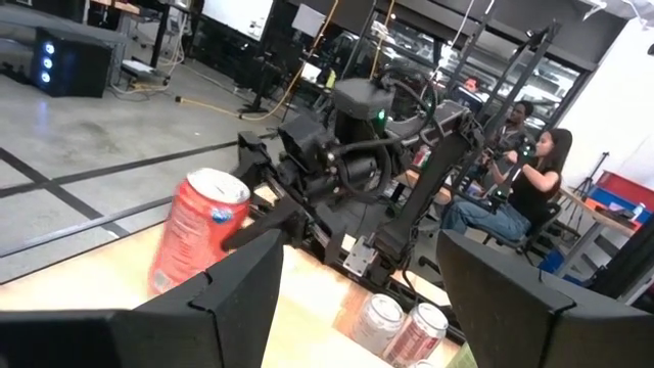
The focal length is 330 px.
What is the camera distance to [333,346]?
361mm

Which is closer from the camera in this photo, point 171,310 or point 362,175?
point 171,310

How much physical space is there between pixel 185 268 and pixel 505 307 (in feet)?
0.927

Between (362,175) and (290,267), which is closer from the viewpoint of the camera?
(362,175)

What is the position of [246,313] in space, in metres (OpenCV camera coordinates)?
(-0.018, 0.028, 0.072)

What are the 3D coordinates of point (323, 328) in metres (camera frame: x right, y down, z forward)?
(-0.007, 0.163, 0.377)

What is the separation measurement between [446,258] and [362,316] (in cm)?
48.1

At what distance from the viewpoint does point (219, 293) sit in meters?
0.065

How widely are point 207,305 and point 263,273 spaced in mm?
23

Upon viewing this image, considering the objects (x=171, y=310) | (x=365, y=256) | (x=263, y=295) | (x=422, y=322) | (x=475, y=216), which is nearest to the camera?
(x=171, y=310)

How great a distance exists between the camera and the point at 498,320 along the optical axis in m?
0.074

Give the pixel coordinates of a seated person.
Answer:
(516, 189)

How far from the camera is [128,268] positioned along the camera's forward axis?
324 millimetres

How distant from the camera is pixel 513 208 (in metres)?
2.511

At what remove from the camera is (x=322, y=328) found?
377 mm

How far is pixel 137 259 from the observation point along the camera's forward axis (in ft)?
1.116

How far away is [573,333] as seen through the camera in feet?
0.178
